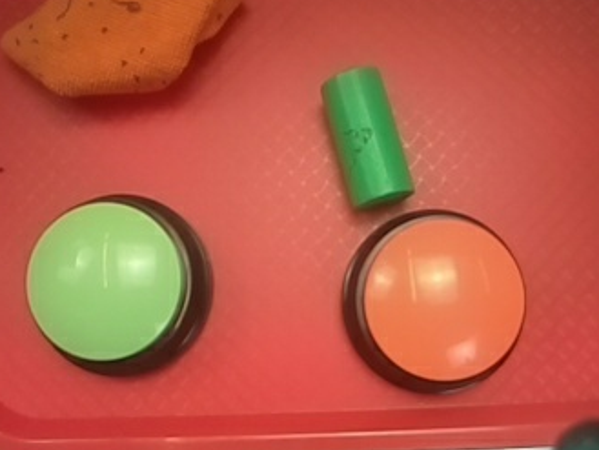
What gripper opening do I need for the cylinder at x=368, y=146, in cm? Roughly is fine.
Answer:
3 centimetres
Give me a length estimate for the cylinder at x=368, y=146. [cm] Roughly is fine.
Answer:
6 centimetres
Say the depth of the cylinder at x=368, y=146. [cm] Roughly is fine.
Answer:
28 centimetres
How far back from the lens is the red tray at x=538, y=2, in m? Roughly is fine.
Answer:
0.31 metres
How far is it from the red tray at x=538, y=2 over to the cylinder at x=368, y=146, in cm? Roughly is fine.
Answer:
13 centimetres
